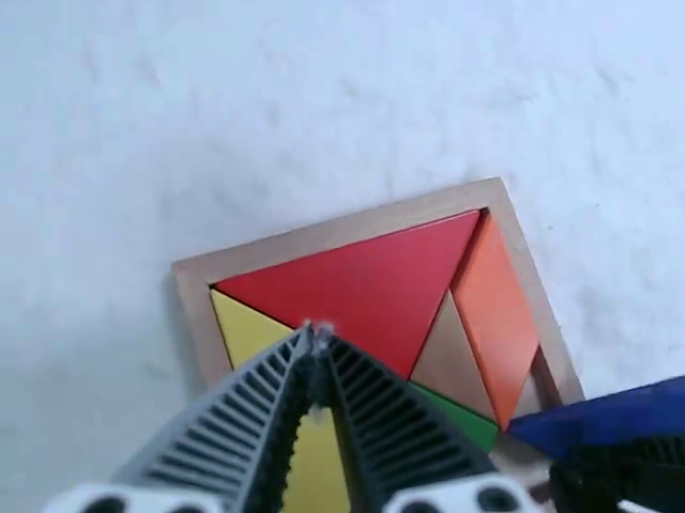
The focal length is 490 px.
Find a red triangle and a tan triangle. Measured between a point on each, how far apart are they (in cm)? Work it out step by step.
Red triangle: at (379, 288), depth ≈ 15.0 cm
Tan triangle: at (445, 369), depth ≈ 14.9 cm
Gap across the image ≈ 3.2 cm
Depth gap = 15.0 - 14.9 = 0.1 cm
Distance = sqrt(gap across the image^2 + depth gap^2) = sqrt(3.2^2 + 0.1^2) = 3.2 cm
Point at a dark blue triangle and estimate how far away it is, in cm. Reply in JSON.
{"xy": [562, 433], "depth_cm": 14.4}
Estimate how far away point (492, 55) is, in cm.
18.0
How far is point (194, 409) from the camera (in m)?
0.10
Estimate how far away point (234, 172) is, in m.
0.15
